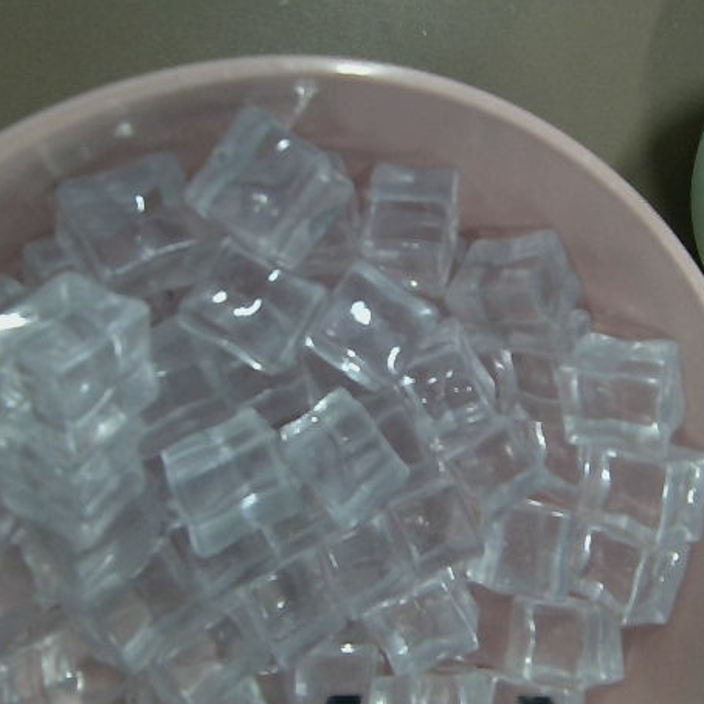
A gripper closing on the ice located at (413, 210) needs an opening of about 23 mm.
